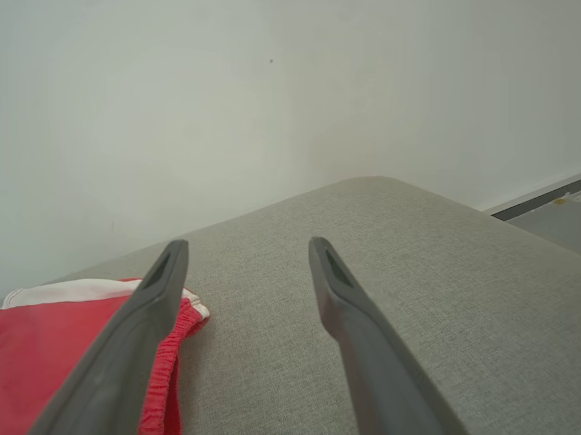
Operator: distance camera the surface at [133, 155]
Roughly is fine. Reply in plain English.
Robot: The surface at [133, 155] sits about 0.53 m away.
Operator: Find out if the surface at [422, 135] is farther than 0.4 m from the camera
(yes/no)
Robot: Yes.
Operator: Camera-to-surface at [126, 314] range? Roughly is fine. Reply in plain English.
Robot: Somewhere near 0.07 m.
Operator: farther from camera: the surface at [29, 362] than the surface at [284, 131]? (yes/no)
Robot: No.
